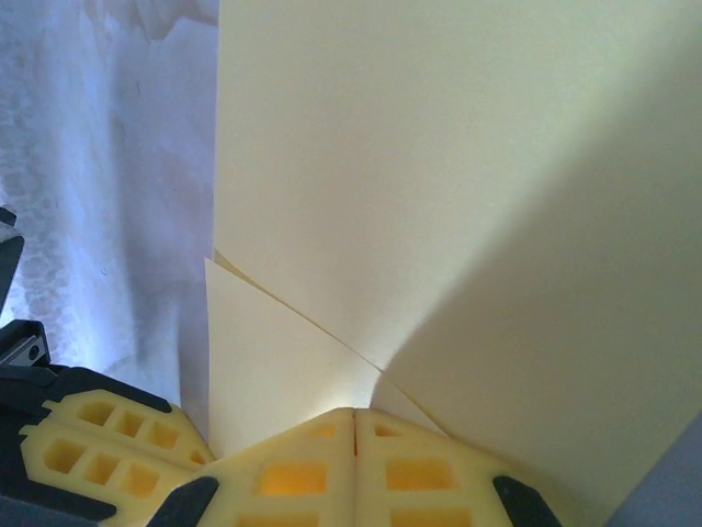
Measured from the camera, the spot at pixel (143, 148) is 0.136 metres away.
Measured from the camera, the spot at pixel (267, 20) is 0.085 metres away.
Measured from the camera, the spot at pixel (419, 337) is 0.078 metres away.
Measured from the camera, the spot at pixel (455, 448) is 0.073 metres away.
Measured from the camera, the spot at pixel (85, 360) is 0.252 metres away.
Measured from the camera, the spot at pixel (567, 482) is 0.065 metres away.
